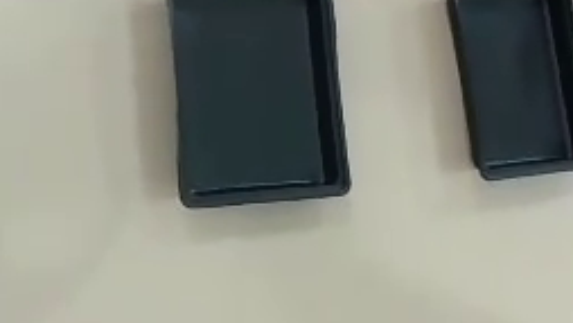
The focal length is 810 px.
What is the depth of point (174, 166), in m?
0.629
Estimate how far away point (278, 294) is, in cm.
66.0
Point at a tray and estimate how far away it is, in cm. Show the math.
Pixel: (256, 53)
Opposite edges: (176, 87), (336, 77)
Size in the image = sqrt((336 - 176)^2 + (87 - 77)^2) = 160 px
Real size: about 12.9 cm
Depth = focal length * real size / size in the image = 810 * 12.9 / 160 = 65.3 cm
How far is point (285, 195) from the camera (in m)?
0.631
